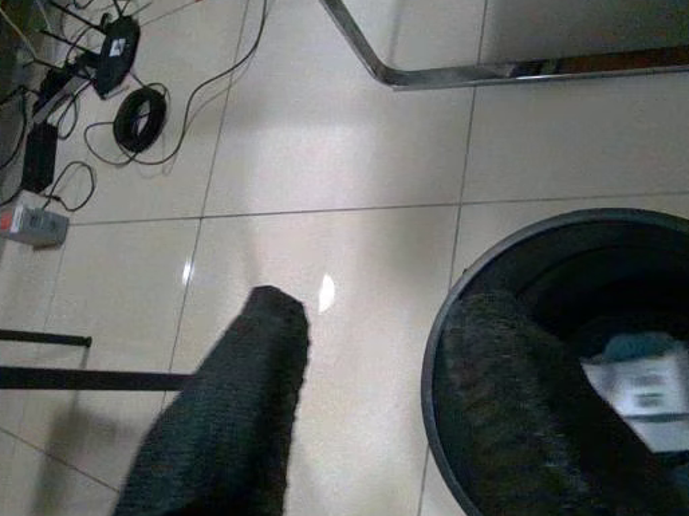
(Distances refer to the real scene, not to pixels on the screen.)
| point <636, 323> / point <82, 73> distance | 144 centimetres |
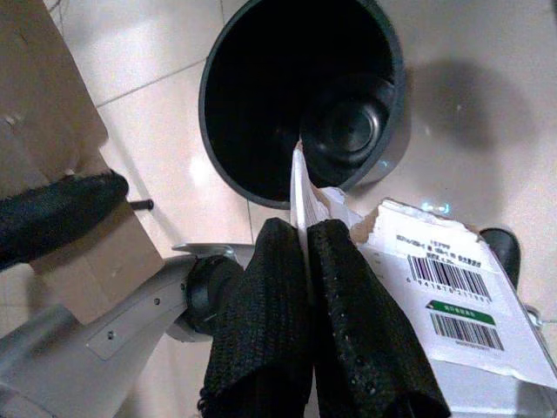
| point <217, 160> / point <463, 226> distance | 32 centimetres |
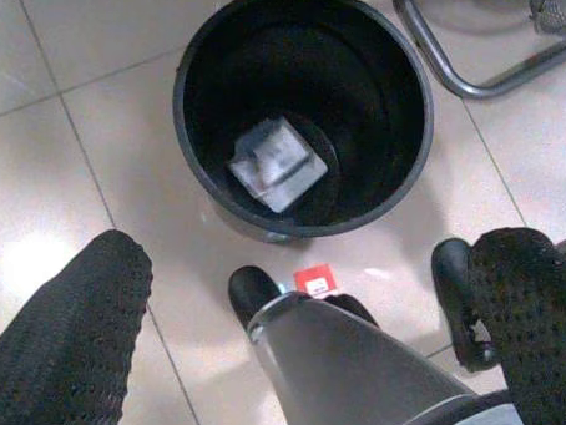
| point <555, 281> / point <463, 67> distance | 78 centimetres |
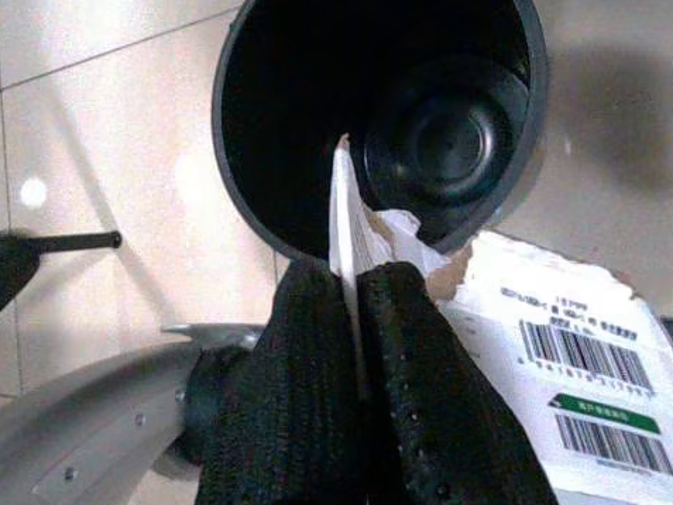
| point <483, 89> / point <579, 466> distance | 55 centimetres |
